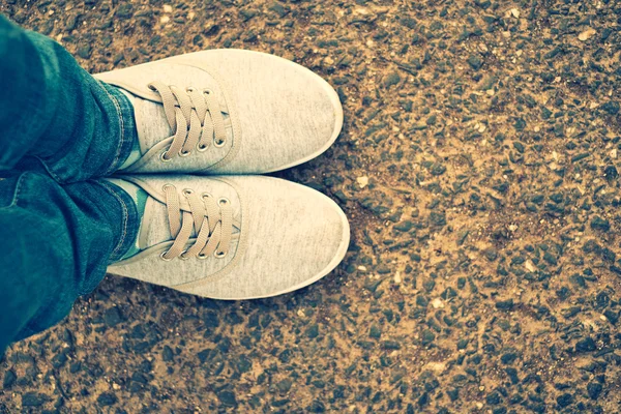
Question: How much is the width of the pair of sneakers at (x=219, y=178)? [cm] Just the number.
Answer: 21.3

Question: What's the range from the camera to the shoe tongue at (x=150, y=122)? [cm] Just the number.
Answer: 59.7

